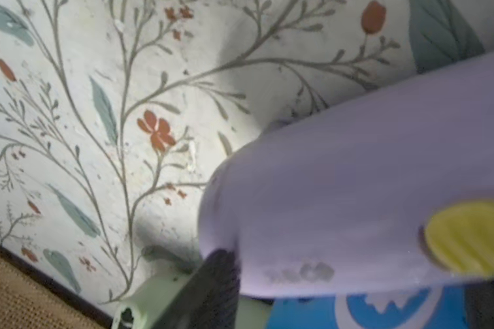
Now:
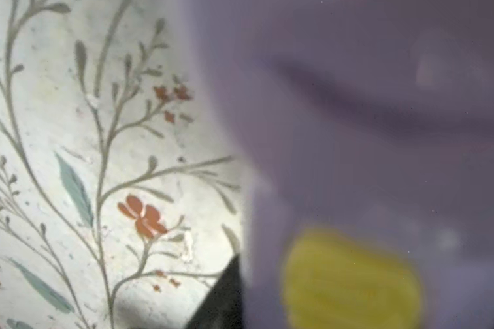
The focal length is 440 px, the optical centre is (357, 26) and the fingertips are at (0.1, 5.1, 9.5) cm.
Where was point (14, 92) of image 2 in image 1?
[60, 23]
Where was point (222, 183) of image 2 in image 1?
[217, 91]
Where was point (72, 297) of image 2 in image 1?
[98, 220]
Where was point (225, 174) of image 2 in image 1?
[219, 83]
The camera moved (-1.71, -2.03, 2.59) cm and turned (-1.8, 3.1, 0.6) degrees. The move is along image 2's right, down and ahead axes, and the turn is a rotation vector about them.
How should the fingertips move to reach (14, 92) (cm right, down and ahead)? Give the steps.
In image 1: (60, 23)
Lens distortion: small
Corrected for the turn = (60, 23) rotated by (1.8, -3.1, -0.6) degrees = (24, 12)
Parallax in y = 12 - 92 = -80 px
Pixels from centre = 12 - 26 = -14 px
Depth = (focal length * move down - pixels from centre * move ahead) / parallax = (440 * (-2.03) - (-14) * 2.59) / (-80) = (-893.2 - (-36.26)) / (-80) = -856.94 / (-80) = 10.7 cm
Right of the camera = (x - centre x) * depth / focal length = (14 - 357) * 10.7 / 440 = -8.3 cm
Down from the camera = (y - centre y) * depth / focal length = (92 - 26) * 10.7 / 440 = 1.6 cm
Offset = (right, down, depth) - fingertips = (-8.3, 1.6, 10.7) - (0.1, 5.1, 9.5) = (-8.4, -3.5, 1.2) cm
If I closed now, would that point be between the fingertips? no
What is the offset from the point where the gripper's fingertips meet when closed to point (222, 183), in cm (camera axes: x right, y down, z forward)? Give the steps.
In image 1: (217, 91)
Lens distortion: small
Corrected for the turn = (217, 91) rotated by (1.8, -3.1, -0.6) degrees = (192, 80)
Parallax in y = 80 - 183 = -103 px
Pixels from centre = 80 - 26 = 54 px
Depth = (focal length * move down - pixels from centre * move ahead) / parallax = (440 * (-2.03) - 54 * 2.59) / (-103) = (-893.2 - 139.86) / (-103) = -1033.06 / (-103) = 10.0 cm
Right of the camera ≈ -3.1 cm
Down from the camera ≈ 3.3 cm
Offset = (right, down, depth) - fingertips = (-3.1, 3.3, 10.0) - (0.1, 5.1, 9.5) = (-3.2, -1.8, 0.5) cm
If I closed now, would that point be between the fingertips? maybe
